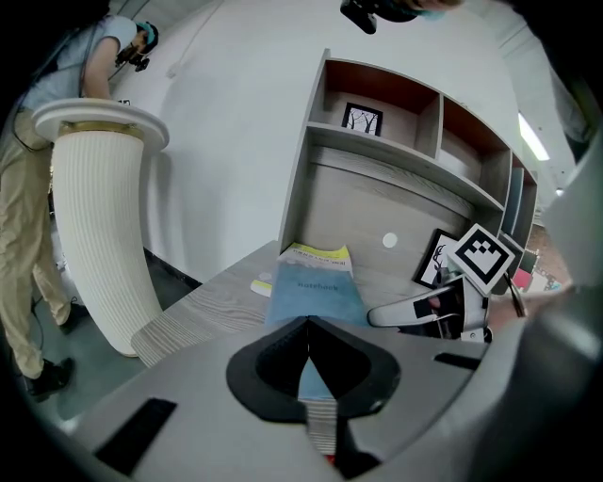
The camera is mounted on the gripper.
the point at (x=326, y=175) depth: 40.3 cm
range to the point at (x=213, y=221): 52.7 cm
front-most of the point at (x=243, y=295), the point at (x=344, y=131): the point at (x=243, y=295)
